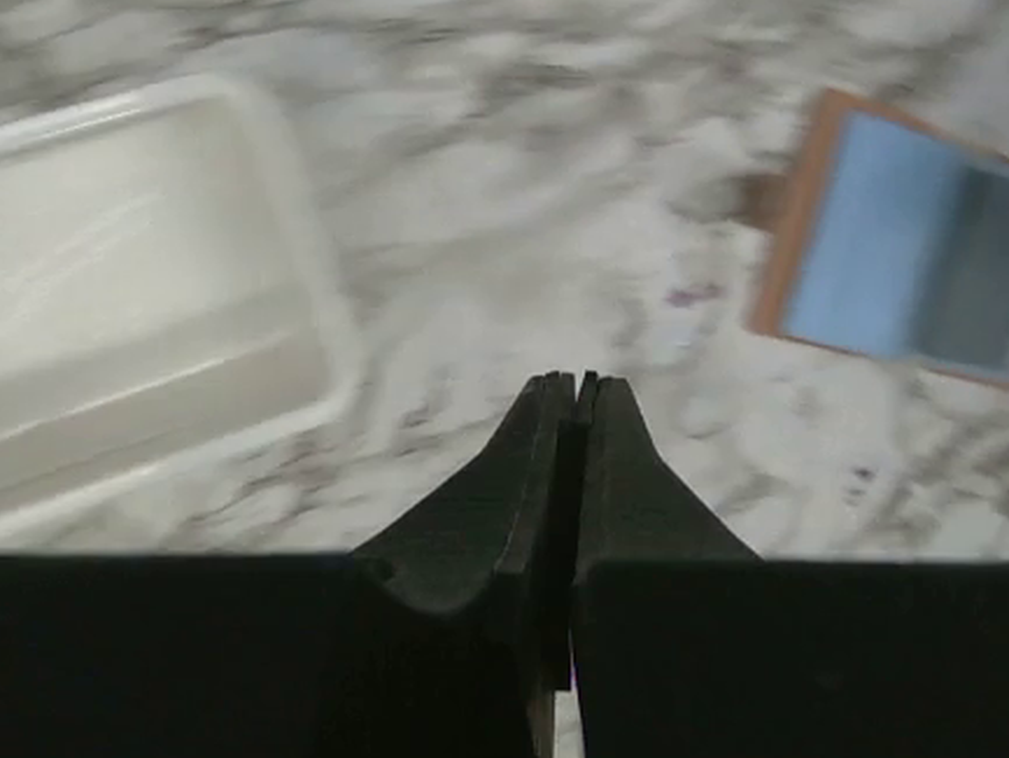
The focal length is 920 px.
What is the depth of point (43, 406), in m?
0.277
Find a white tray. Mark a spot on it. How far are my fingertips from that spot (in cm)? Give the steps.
Where the fingertips would meet: at (581, 398), depth: about 14.9 cm
White tray: at (106, 295), depth: about 27.8 cm
Ahead = object depth - fingertip depth = 27.8 - 14.9 = 12.9 cm
Right of the fingertips: about -15.2 cm
Down from the fingertips: about -1.5 cm
Distance = sqrt(ahead^2 + right^2 + down^2) = sqrt(12.9^2 + (-15.2)^2 + (-1.5)^2) = 20.0 cm
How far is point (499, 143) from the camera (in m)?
0.322
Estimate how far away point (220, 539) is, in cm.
31.1
